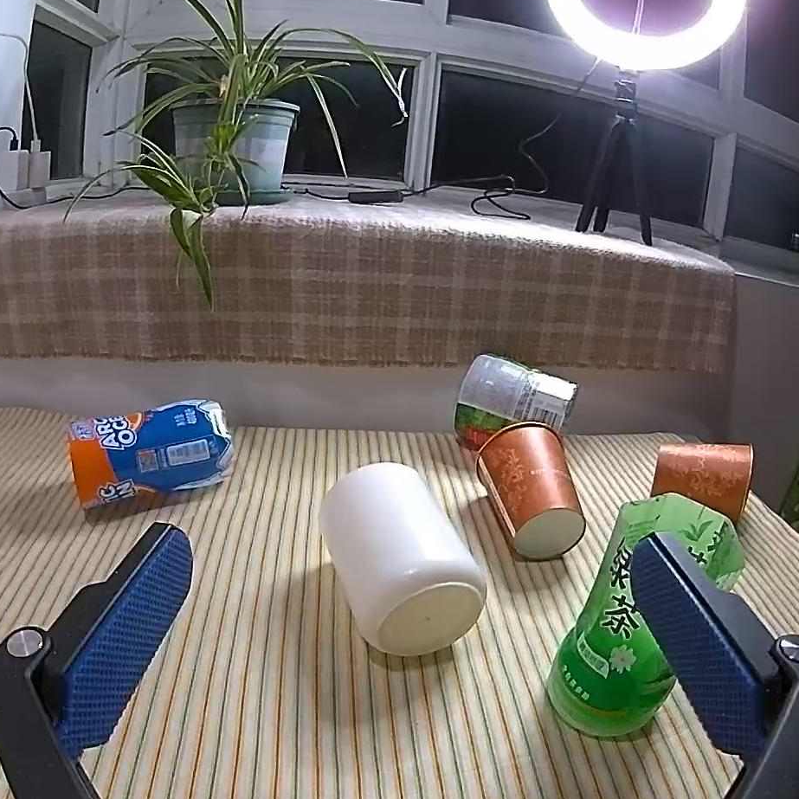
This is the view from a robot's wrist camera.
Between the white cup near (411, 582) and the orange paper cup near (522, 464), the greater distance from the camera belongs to the orange paper cup.
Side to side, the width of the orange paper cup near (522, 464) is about 59 millimetres.
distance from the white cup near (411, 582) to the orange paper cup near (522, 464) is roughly 153 millimetres
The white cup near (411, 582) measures 68 millimetres across.
